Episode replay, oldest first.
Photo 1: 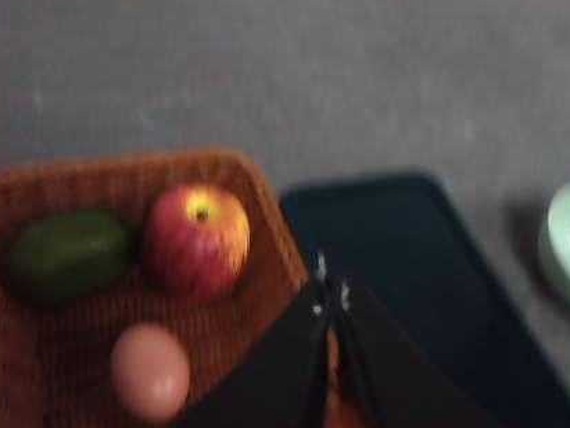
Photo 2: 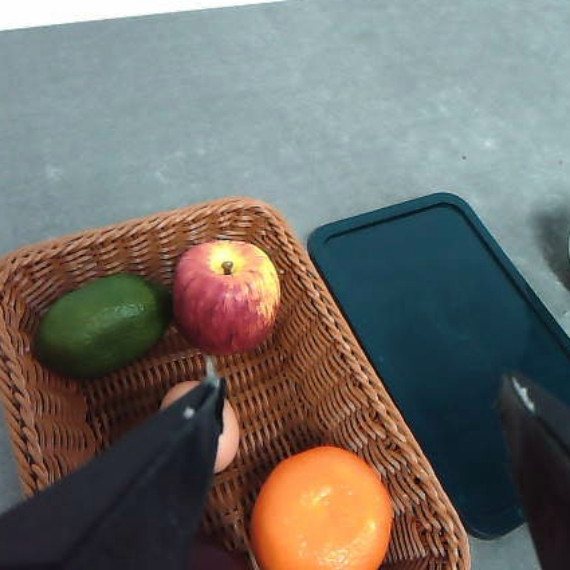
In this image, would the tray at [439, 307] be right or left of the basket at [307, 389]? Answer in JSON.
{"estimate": "right"}
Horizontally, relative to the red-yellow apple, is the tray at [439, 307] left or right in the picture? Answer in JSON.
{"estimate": "right"}
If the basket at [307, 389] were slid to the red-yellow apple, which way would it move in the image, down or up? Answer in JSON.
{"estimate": "up"}
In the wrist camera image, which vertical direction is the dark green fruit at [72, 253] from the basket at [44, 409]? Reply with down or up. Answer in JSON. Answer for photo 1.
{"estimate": "up"}
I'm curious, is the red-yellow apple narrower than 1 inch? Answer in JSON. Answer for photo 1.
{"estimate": false}
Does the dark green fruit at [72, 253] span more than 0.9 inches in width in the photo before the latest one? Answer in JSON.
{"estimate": true}
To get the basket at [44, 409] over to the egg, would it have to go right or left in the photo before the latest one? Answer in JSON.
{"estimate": "right"}
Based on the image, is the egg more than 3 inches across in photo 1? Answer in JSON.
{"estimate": false}
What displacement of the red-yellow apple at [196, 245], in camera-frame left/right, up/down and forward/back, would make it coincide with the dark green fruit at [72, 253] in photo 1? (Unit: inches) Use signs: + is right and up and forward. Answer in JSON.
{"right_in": -2.9, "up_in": -0.1, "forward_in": -0.4}
